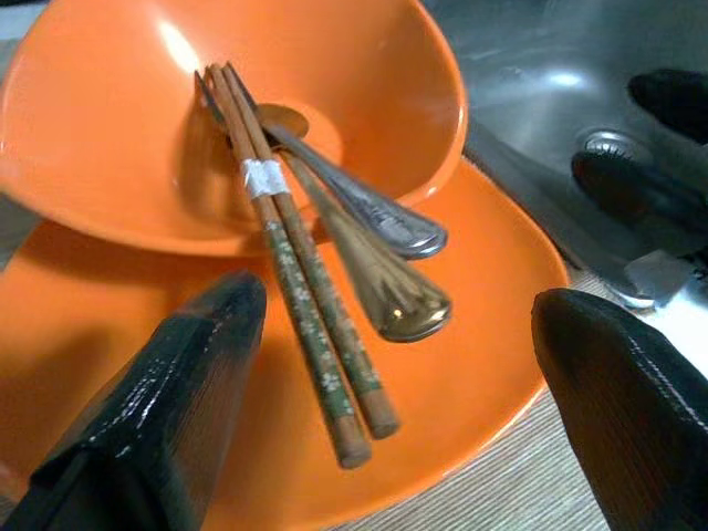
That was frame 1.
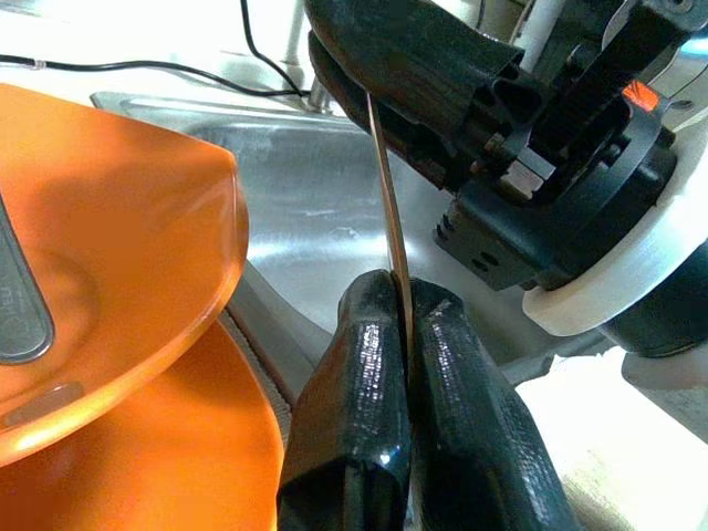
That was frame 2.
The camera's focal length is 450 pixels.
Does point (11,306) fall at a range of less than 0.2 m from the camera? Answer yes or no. yes
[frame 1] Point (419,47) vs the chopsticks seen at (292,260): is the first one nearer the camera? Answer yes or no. no
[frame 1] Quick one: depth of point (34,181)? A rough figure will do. 0.15 m
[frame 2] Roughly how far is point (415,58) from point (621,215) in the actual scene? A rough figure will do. 0.06 m
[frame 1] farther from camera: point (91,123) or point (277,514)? point (91,123)
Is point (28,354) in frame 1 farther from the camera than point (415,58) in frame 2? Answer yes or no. yes
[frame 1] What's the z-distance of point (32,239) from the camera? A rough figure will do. 0.19 m
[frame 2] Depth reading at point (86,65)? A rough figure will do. 0.42 m
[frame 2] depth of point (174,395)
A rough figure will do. 0.17 m
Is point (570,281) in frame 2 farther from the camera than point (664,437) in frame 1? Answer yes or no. yes
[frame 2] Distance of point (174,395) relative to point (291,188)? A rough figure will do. 0.41 m
